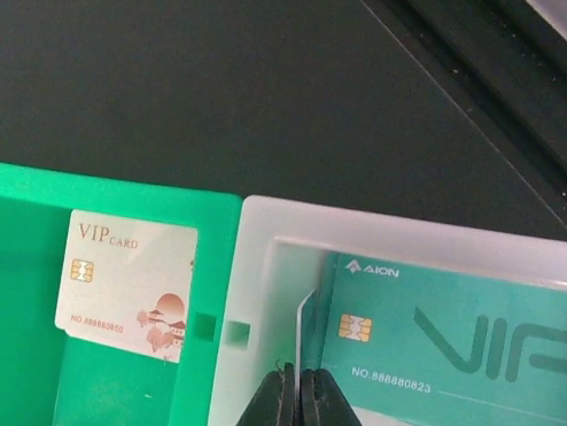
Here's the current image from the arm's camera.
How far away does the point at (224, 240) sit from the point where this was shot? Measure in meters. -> 0.115
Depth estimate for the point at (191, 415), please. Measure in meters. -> 0.113
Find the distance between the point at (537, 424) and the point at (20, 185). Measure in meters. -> 0.180
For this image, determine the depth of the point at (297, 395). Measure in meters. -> 0.084
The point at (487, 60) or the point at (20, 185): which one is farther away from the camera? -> point at (487, 60)
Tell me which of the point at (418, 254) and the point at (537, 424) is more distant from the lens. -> point at (537, 424)
